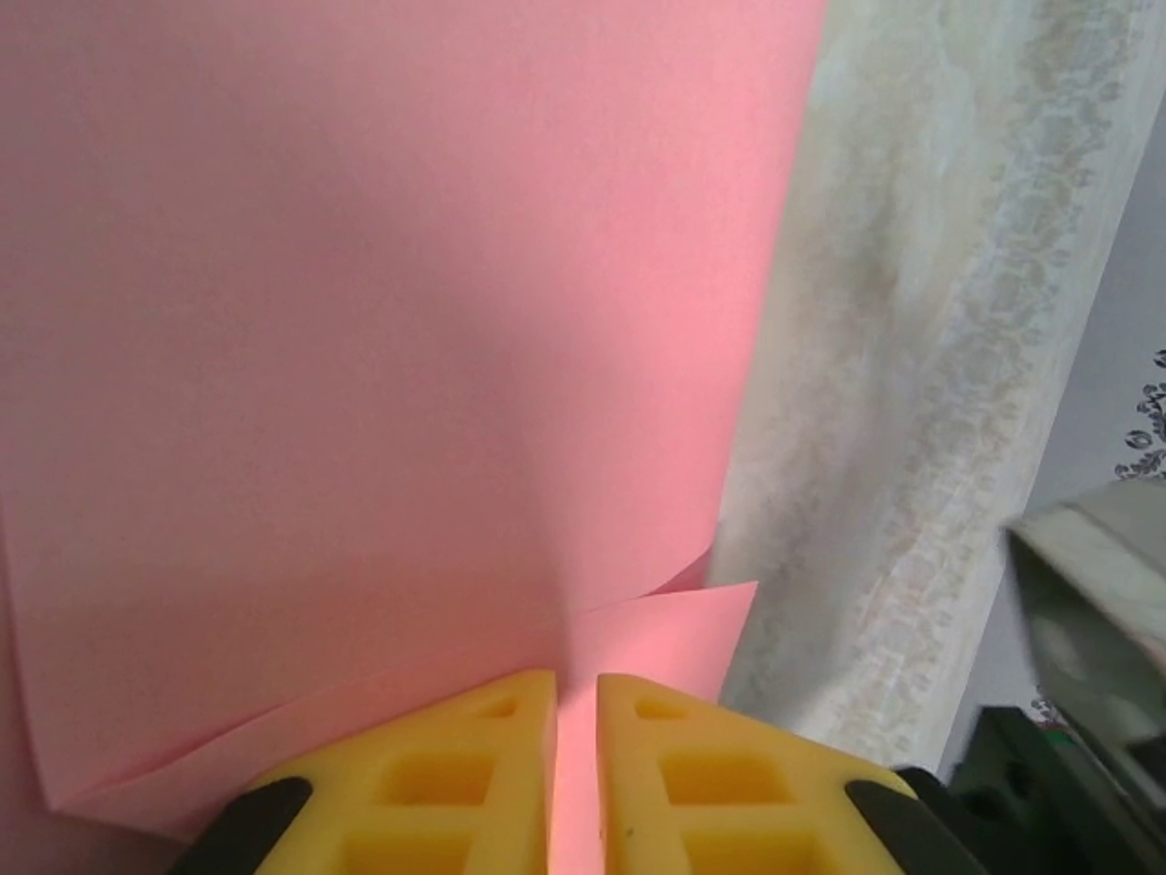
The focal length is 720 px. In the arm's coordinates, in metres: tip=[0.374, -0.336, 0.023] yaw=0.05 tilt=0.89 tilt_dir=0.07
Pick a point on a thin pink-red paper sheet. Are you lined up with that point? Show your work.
Thin pink-red paper sheet: at (383, 287)
Going straight down, the gripper lands at: (540, 682)
Offset right in the image ≈ -0.017 m
Offset up in the image ≈ 0.056 m
Image right, in the arm's axes = (cos(yaw), sin(yaw)) = (cos(0.05), sin(0.05)) = (0.999, 0.050)
Image up, in the arm's axes = (-sin(yaw), cos(yaw)) = (-0.050, 0.999)
Move = offset right · image right + offset up · image up = -0.017 · (0.999, 0.050) + 0.056 · (-0.050, 0.999) = (-0.020, 0.055) m
Target = tip + move = (0.374, -0.336) + (-0.020, 0.055) = (0.354, -0.281) m
Length of the move = √((-0.020)² + 0.055²) = 0.059 m
Lined up (within 0.02 m)? 0.059 ≥ 0.02, so no
